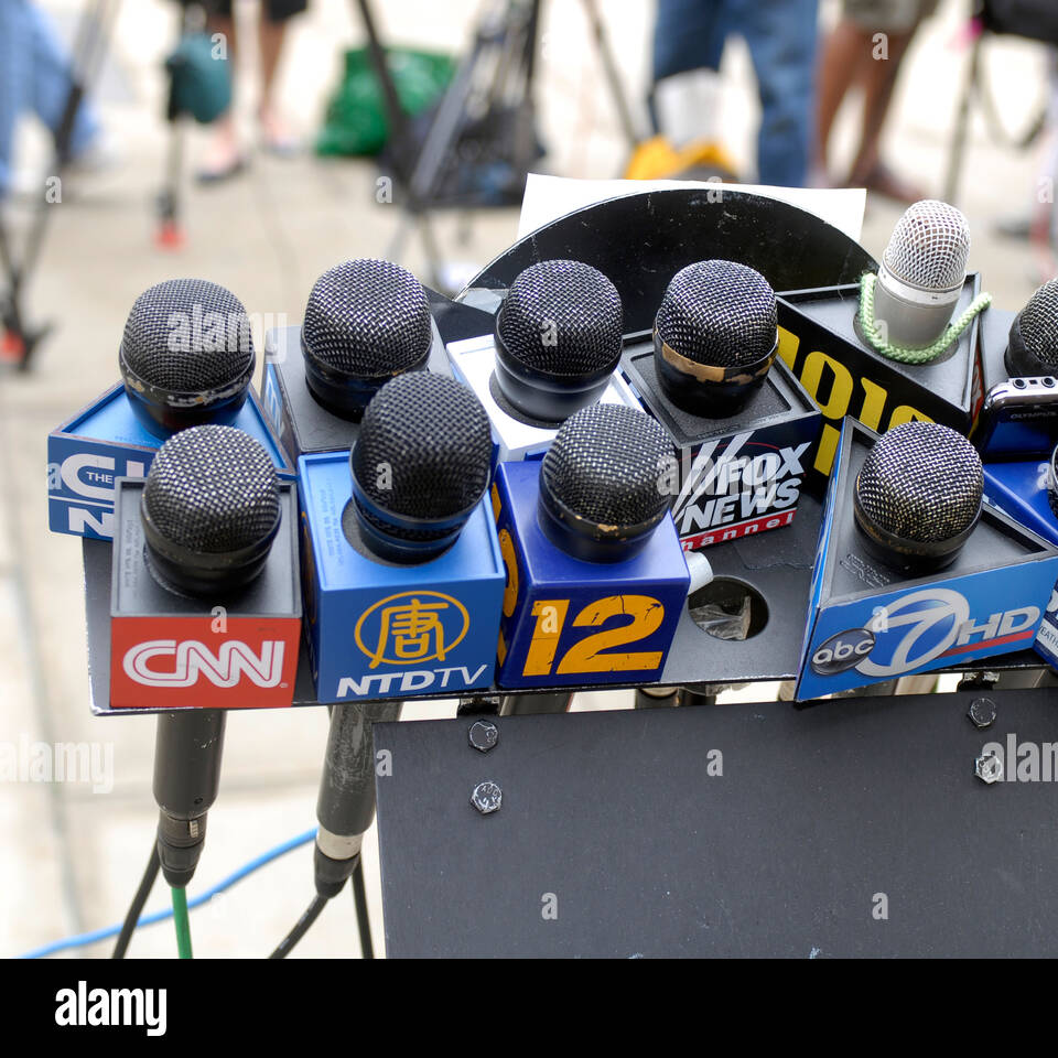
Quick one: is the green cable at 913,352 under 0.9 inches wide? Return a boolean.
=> False
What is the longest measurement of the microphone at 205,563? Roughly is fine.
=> 7 inches.
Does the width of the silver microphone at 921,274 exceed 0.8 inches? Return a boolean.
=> True
